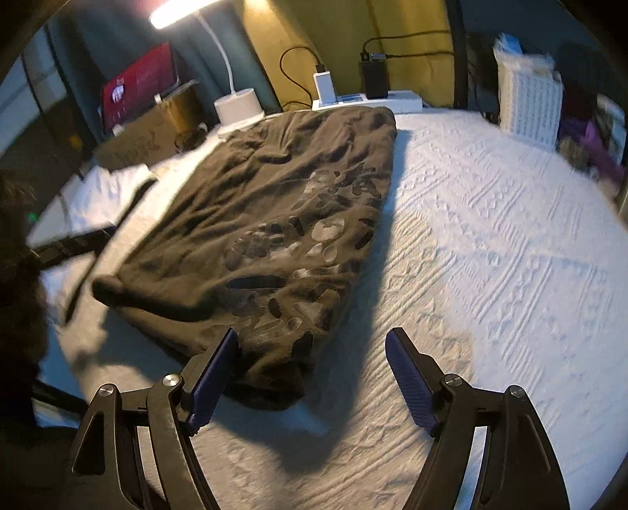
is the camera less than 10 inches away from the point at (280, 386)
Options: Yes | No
Yes
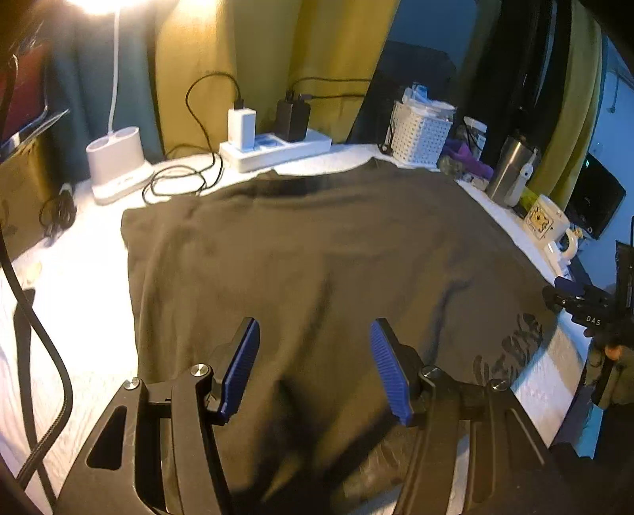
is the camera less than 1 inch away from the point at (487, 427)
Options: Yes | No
No
